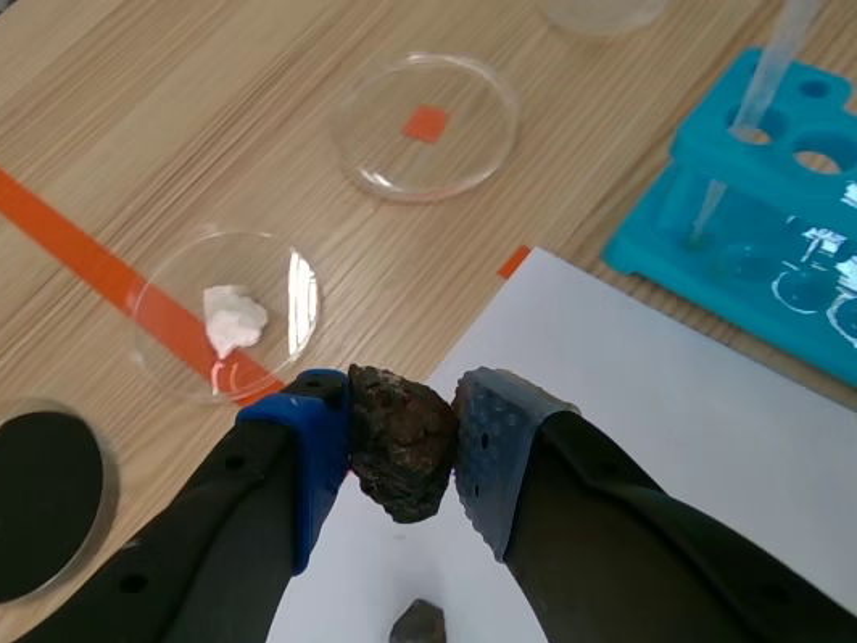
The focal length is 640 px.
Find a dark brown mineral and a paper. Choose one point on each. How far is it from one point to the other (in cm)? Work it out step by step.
Dark brown mineral: at (403, 426), depth: about 13.3 cm
Paper: at (745, 443), depth: about 23.2 cm
Offset in the image plane: about 13.6 cm
Depth offset = 23.2 - 13.3 = 9.9 cm
Total distance = sqrt(offset in the image plane^2 + depth offset^2) = sqrt(13.6^2 + 9.9^2) = 16.8 cm
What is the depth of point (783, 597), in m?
0.071
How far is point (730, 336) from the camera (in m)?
0.249
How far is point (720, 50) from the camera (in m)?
0.306
